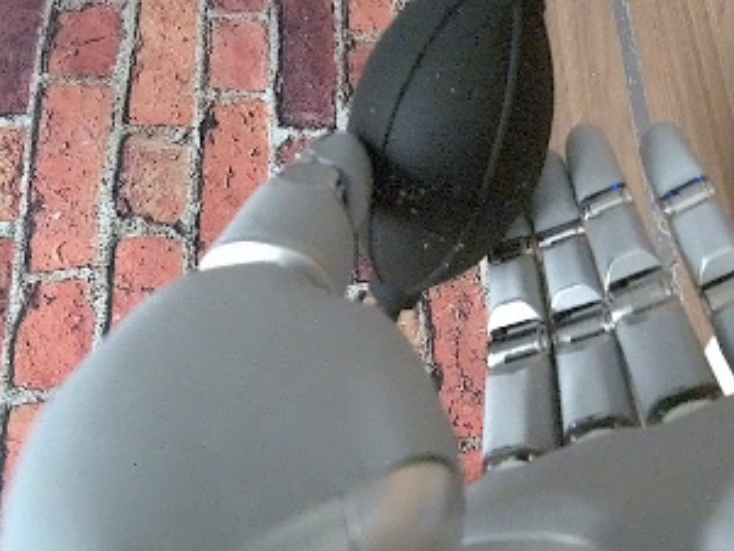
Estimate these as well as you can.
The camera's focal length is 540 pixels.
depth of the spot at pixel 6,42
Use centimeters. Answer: 64.4 cm
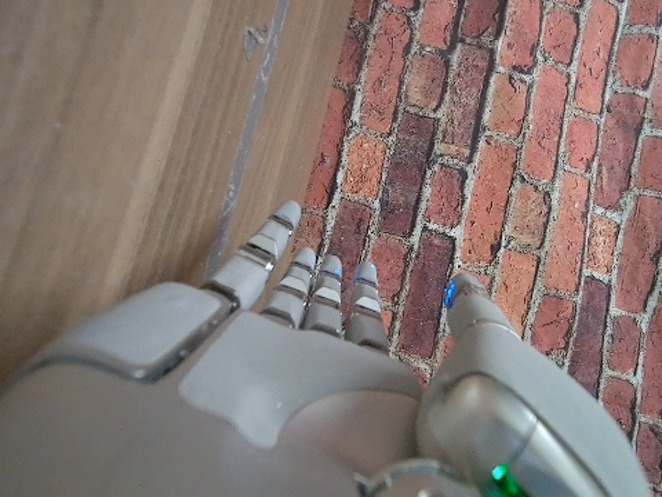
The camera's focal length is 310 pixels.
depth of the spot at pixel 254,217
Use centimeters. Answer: 26.0 cm
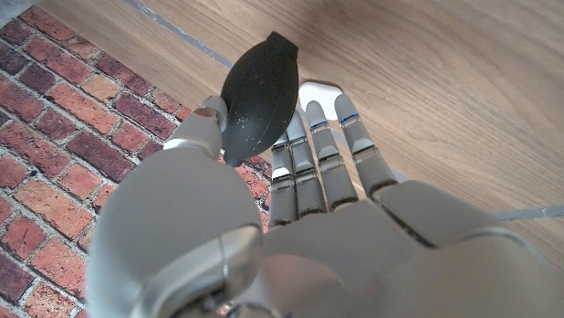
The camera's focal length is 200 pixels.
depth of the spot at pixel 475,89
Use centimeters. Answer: 17.6 cm
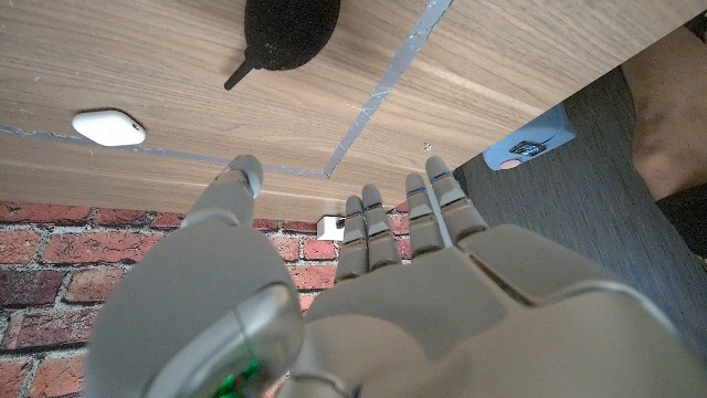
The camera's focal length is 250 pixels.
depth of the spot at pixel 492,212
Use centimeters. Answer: 159.2 cm
